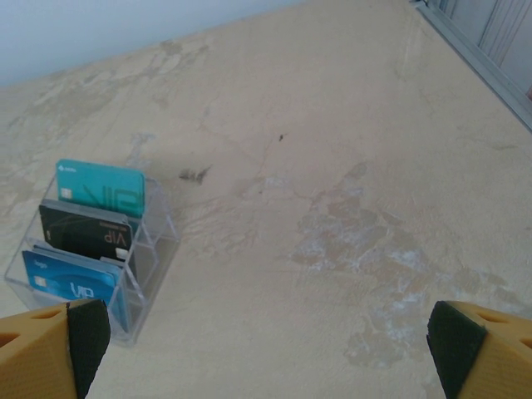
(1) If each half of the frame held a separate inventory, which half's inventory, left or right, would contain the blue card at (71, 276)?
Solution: Left
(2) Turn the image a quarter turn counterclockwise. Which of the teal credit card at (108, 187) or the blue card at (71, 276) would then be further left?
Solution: The teal credit card
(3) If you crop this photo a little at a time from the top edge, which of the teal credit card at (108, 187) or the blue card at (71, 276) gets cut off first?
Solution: The teal credit card
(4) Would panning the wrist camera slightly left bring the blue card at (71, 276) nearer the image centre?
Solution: Yes
